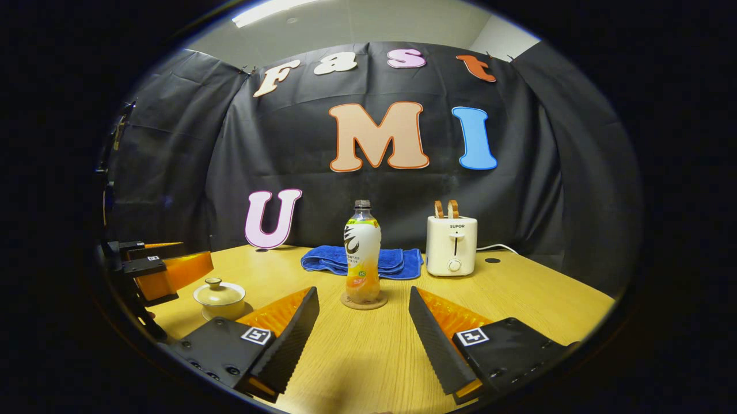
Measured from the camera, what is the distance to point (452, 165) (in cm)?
51.0

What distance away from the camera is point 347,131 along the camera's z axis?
55.9 centimetres

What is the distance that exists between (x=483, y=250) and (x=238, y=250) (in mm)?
909

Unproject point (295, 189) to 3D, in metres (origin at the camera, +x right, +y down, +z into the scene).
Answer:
(-0.279, -0.095, 0.645)

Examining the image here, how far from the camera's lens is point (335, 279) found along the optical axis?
36.8cm

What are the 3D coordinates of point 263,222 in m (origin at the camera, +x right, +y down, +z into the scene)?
(-0.450, 0.051, 0.687)

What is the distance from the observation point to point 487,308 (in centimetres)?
20.5

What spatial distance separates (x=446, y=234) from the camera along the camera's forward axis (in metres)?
0.34

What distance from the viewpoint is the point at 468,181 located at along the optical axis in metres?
0.50

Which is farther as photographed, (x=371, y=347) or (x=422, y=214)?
(x=422, y=214)

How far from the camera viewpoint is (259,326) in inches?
2.80

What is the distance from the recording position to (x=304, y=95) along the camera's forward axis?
1.984 ft

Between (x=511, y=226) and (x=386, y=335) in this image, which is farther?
(x=511, y=226)

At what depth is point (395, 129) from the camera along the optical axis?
0.53m

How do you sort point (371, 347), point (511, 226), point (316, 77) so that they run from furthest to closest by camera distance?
point (316, 77), point (511, 226), point (371, 347)

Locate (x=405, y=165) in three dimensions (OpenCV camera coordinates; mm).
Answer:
(108, -160, 536)

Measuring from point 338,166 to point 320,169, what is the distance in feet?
0.25

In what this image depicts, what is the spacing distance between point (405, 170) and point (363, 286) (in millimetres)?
409

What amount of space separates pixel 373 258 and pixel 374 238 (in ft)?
0.11

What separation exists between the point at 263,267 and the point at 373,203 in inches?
15.57

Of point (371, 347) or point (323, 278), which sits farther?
point (323, 278)

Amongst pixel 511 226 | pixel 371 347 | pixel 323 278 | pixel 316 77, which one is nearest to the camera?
pixel 371 347

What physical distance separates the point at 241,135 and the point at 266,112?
172mm
